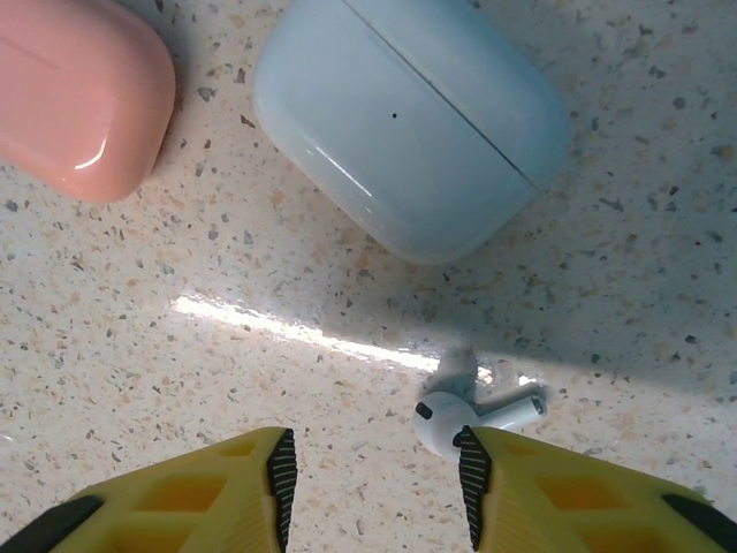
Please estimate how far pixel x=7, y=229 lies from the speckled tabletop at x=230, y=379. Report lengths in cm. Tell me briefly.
Estimated: 7.9 centimetres.
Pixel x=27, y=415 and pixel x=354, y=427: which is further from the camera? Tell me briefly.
The farther one is pixel x=27, y=415.
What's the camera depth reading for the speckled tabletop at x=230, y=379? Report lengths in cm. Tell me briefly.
Somewhere near 13.2 centimetres.
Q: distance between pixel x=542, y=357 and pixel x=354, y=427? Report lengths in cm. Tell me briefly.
Roughly 5.6 centimetres.
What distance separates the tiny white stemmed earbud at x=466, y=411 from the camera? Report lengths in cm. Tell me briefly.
Around 11.7 centimetres.
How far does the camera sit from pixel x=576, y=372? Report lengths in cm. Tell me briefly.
About 11.2 centimetres from the camera.
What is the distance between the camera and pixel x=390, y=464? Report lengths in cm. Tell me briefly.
Somewhere near 13.1 centimetres.
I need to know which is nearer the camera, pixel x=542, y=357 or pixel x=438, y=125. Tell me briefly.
Pixel x=438, y=125, it seems.
